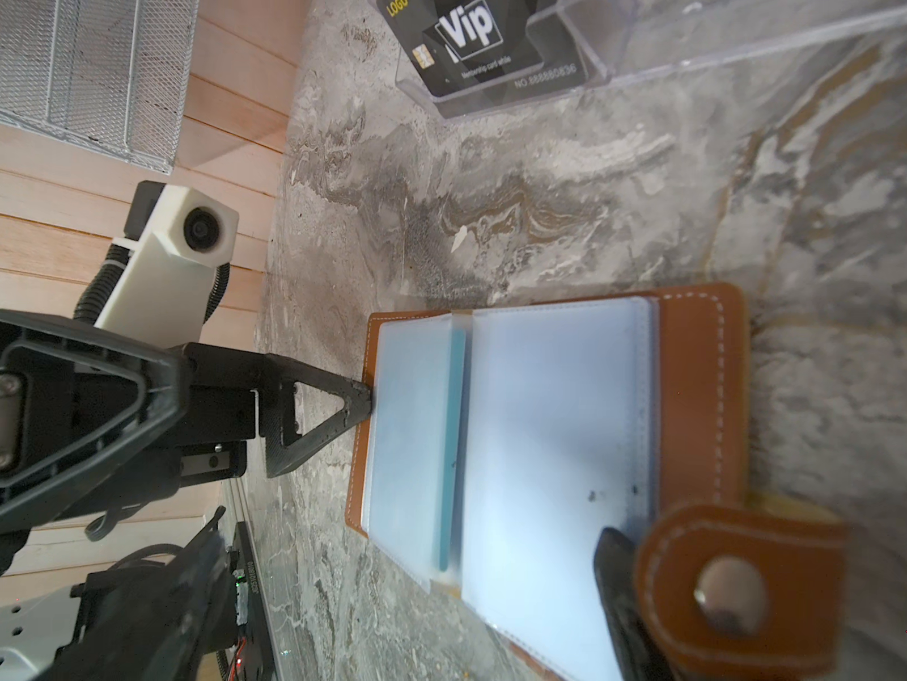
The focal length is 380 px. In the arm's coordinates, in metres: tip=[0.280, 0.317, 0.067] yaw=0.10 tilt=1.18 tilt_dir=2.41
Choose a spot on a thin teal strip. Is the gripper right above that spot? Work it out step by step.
Thin teal strip: pixel (452, 441)
Spot straight below the gripper: (522, 532)
Gap right in the picture ≈ -0.026 m
Gap up in the picture ≈ 0.026 m
Picture right, in the arm's axes = (cos(yaw), sin(yaw)) = (cos(0.10), sin(0.10)) = (0.995, 0.100)
Picture up, in the arm's axes = (-sin(yaw), cos(yaw)) = (-0.100, 0.995)
Move = gap right * picture right + gap up * picture up = -0.026 * (0.995, 0.100) + 0.026 * (-0.100, 0.995) = (-0.028, 0.023) m
New position = tip + move = (0.280, 0.317) + (-0.028, 0.023) = (0.252, 0.340) m
Length of the move = sqrt((-0.028)^2 + 0.023^2) = 0.036 m
Lined up (within 0.02 m)? 0.036 >= 0.02, so no
